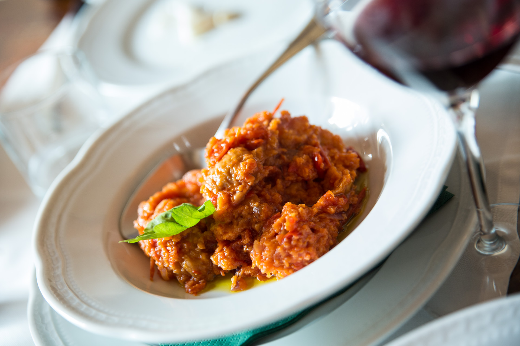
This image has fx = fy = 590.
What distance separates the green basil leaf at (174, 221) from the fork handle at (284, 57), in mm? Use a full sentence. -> The 3D distance between the green basil leaf at (174, 221) and the fork handle at (284, 57) comes to 153mm.
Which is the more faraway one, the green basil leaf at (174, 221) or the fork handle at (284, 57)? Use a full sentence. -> Depth comparison of the green basil leaf at (174, 221) and the fork handle at (284, 57): the farther is the fork handle.
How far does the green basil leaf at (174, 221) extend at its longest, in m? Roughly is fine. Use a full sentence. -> Measured along its longest side, the green basil leaf at (174, 221) is about 0.05m.
